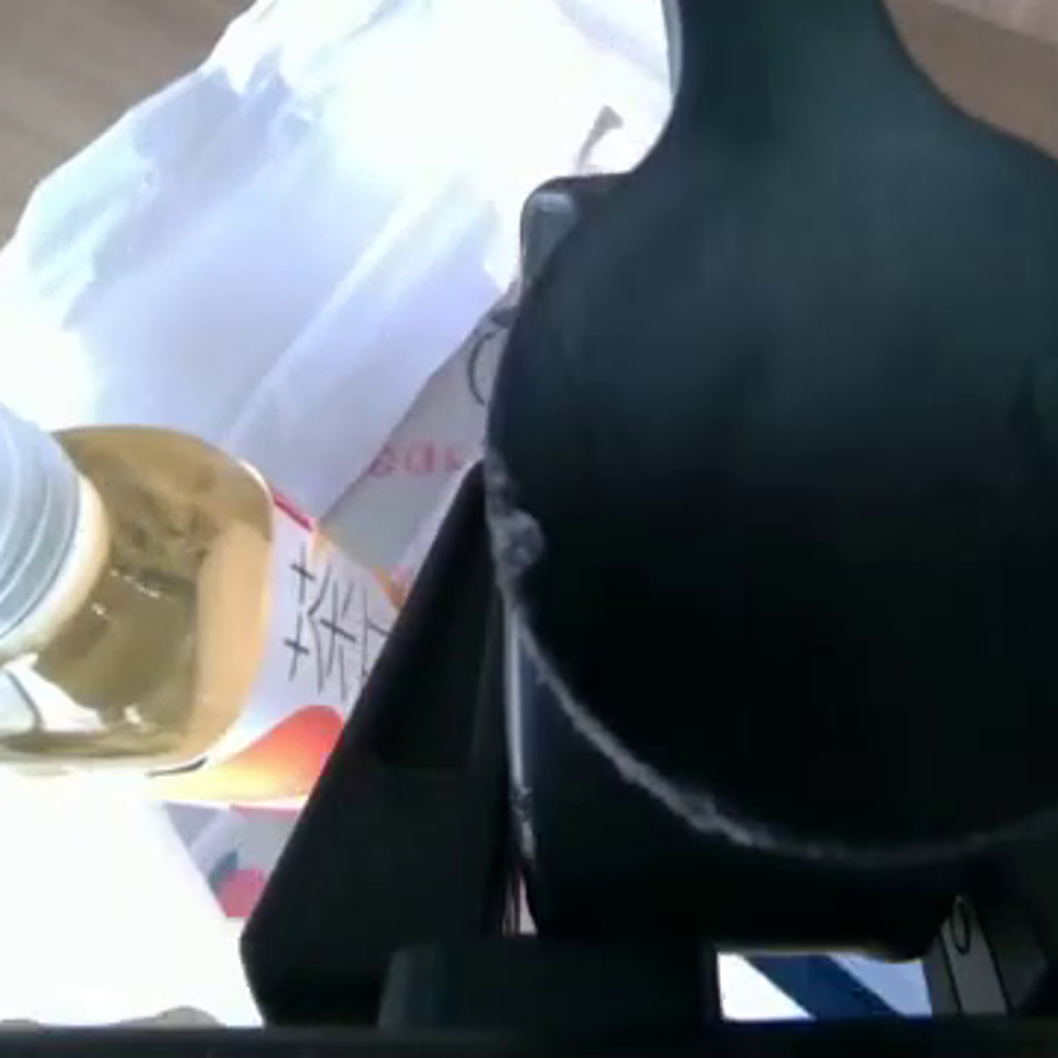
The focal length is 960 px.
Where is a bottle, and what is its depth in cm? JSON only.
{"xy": [36, 562], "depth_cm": 14.6}
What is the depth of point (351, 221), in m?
0.32
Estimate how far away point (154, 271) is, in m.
0.31
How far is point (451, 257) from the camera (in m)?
0.31
